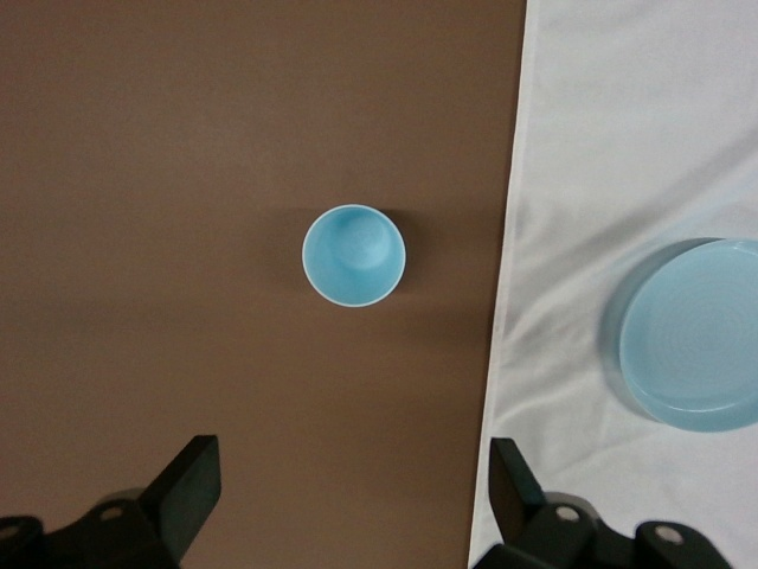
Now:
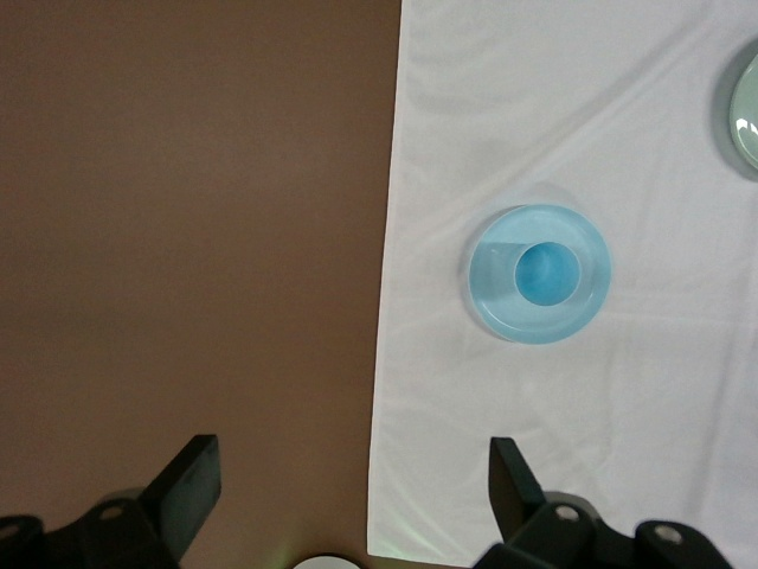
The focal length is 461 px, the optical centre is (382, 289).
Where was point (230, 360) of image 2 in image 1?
[277, 456]
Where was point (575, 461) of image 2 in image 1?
out of view
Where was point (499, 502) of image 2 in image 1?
on the gripper
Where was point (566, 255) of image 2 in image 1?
out of view
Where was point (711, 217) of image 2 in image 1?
out of view
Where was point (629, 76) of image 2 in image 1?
out of view
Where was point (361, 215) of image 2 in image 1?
[464, 257]
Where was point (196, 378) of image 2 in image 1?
[230, 479]
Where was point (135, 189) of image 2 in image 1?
[134, 227]
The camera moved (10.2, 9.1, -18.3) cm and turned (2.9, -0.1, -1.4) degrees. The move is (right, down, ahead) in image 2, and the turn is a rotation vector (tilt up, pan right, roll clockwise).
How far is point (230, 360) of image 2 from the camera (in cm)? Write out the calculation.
In image 1: (277, 456)
Lens distortion: small
Corrected for the turn = (277, 456) rotated by (-2.9, 0.1, 1.4) degrees = (271, 480)
Parallax in y = 480 - 360 = 120 px
Pixels from centre = 480 - 289 = 191 px
Depth = (focal length × move down - pixels from centre × move ahead) / parallax = (461 × 9.1 - 191 × (-18.3)) / 120 = (4195.1 - (-3495.3)) / 120 = 7690.4 / 120 = 64.1 cm
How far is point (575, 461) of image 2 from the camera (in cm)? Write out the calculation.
In image 1: out of view, so can't triangulate
Depth ≈ 65.5 cm
